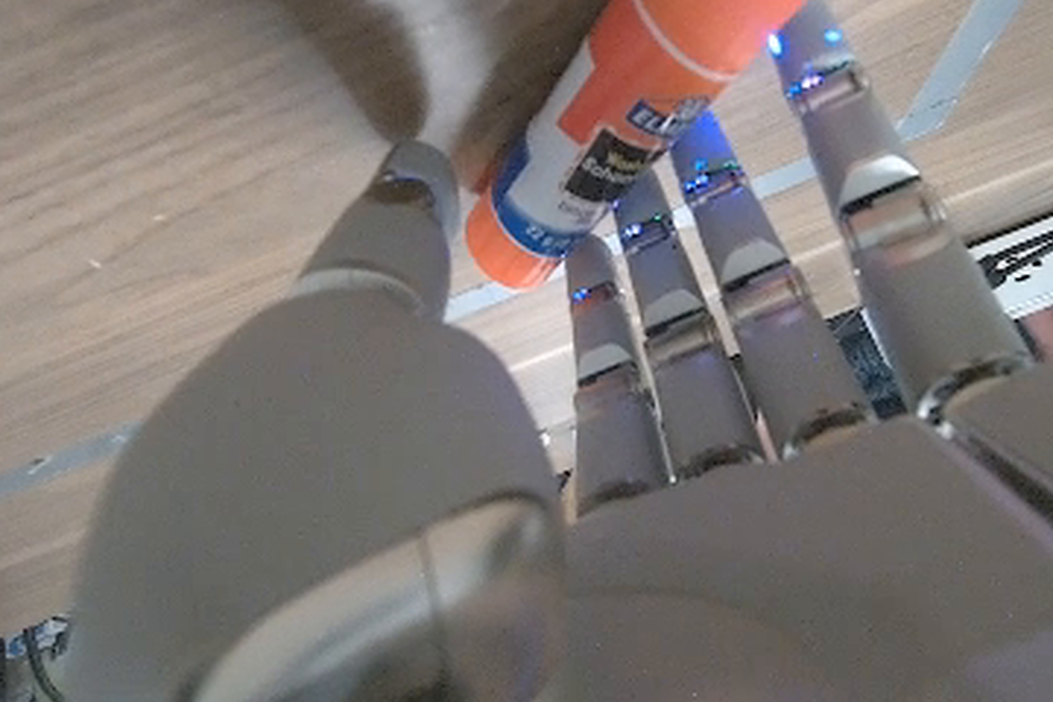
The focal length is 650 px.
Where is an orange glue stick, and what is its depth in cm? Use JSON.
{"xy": [650, 51], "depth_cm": 11.5}
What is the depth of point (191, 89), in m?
0.116
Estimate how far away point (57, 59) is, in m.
0.102
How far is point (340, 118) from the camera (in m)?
0.134
